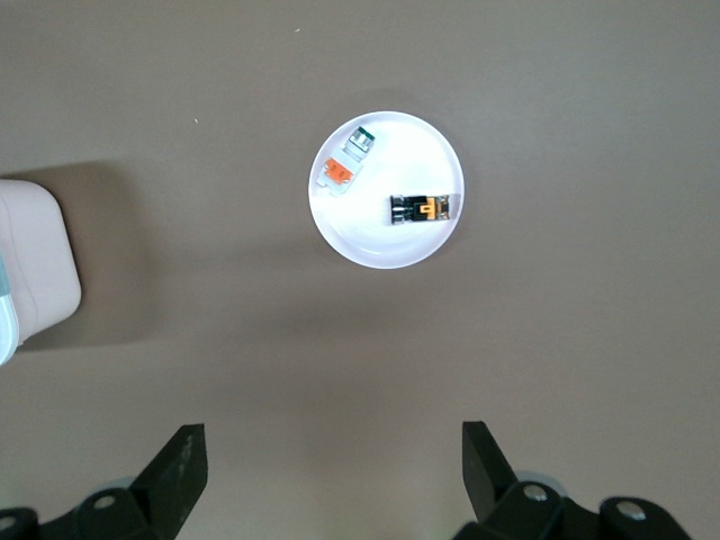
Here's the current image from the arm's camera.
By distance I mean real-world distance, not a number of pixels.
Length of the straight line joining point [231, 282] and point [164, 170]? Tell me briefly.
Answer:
Approximately 17.0 centimeters.
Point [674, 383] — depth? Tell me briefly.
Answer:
53.3 centimeters or so.
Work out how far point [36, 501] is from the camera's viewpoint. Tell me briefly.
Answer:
About 72.0 centimeters.
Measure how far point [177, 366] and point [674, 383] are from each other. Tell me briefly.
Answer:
66.1 centimeters or so.
